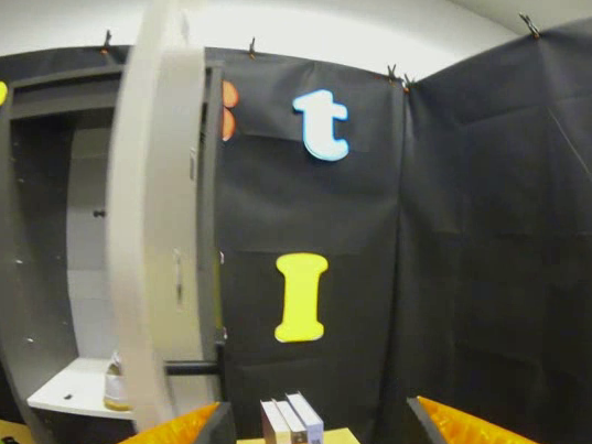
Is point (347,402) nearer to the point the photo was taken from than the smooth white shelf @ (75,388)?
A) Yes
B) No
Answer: B)
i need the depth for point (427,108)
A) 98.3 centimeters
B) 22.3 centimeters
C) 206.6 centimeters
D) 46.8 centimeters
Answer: A)
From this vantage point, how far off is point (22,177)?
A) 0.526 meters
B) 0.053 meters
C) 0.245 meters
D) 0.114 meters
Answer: A)
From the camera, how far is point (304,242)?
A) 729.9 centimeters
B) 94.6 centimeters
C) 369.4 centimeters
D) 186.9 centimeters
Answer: B)
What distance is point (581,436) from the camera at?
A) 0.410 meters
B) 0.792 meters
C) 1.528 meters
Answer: A)
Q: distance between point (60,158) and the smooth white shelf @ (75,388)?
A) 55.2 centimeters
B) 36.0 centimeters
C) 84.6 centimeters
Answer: A)
